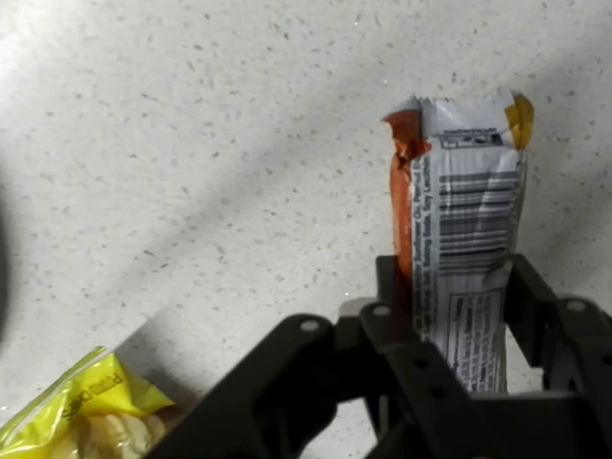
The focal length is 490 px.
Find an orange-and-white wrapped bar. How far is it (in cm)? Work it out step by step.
Location: (475, 193)
Opposite edges: (393, 231), (515, 244)
Apparent span = sqrt((515 - 393)^2 + (244 - 231)^2) = 123 px
Real span ≈ 3.7 cm
Depth = focal length * real span / apparent span = 490 * 3.7 / 123 = 14.7 cm
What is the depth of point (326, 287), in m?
0.243
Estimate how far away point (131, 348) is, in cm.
24.1
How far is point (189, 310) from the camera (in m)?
0.238
